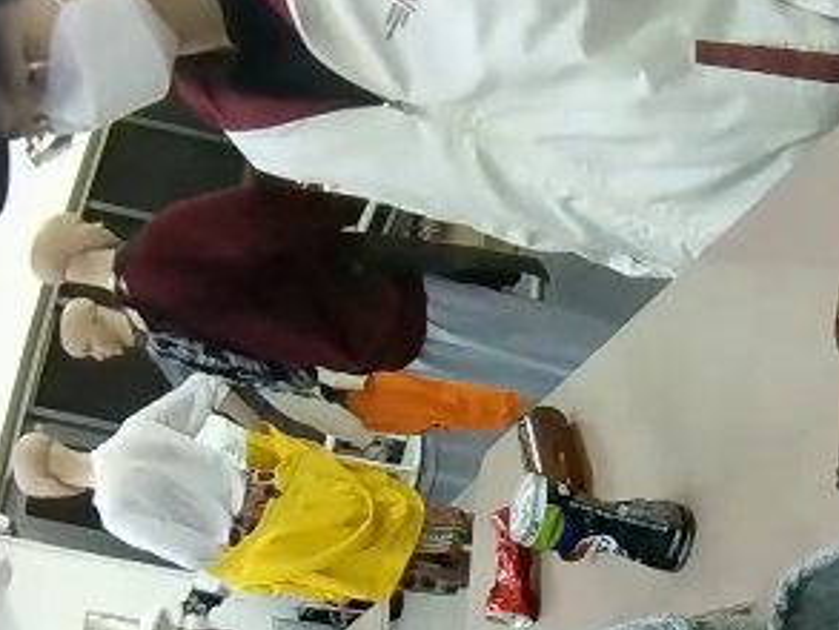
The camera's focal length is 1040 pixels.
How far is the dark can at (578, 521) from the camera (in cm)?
79.4
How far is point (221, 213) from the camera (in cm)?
201.5
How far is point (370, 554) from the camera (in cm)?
272.5
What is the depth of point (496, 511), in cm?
126.6
